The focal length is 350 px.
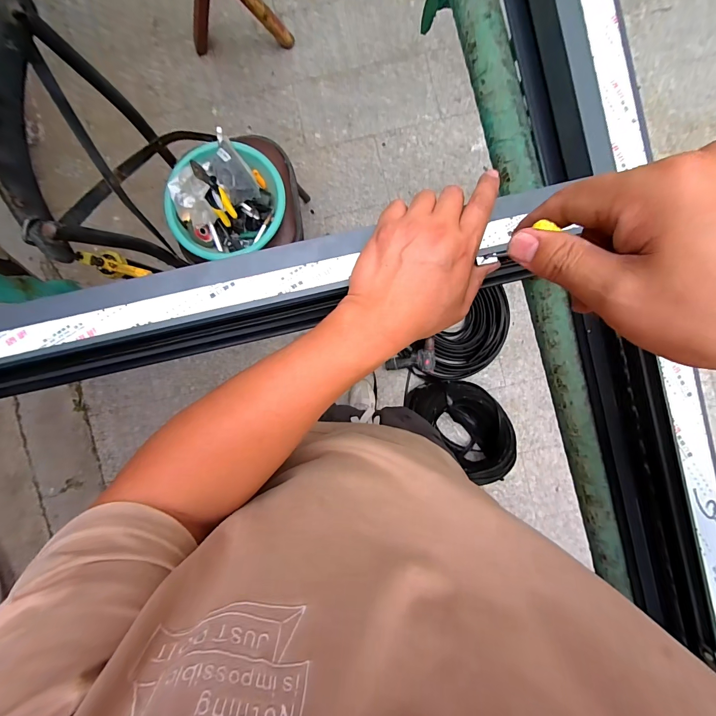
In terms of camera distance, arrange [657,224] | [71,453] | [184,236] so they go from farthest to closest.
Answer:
1. [71,453]
2. [184,236]
3. [657,224]

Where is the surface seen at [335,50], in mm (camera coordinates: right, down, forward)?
(-95, -1323, 1485)

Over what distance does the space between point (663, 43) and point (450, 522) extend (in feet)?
7.665

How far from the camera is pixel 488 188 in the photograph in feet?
1.007

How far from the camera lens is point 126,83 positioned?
4.952ft

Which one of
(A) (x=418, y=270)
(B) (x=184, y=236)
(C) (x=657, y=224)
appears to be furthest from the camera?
(B) (x=184, y=236)

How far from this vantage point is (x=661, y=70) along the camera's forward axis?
4.954 feet

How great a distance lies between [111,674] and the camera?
158 millimetres

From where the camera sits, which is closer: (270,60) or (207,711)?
(207,711)

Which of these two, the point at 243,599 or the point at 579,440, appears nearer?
the point at 243,599

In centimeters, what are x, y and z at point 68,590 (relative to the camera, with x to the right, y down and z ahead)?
(-16.0, 12.9, 19.1)

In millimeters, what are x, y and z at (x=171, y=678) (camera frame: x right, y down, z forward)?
(-88, 151, 163)

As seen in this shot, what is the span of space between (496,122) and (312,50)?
1.535m

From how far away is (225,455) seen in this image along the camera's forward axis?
0.883 ft

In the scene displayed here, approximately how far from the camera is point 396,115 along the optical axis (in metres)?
1.488

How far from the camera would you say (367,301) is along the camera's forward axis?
0.300 meters

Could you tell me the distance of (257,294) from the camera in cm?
32.6

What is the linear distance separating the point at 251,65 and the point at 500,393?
1.745m

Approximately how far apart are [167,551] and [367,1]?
211.6cm

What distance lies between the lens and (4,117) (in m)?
0.637

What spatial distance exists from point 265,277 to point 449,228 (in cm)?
17.1

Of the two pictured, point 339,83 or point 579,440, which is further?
point 339,83

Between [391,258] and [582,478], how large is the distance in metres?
0.367
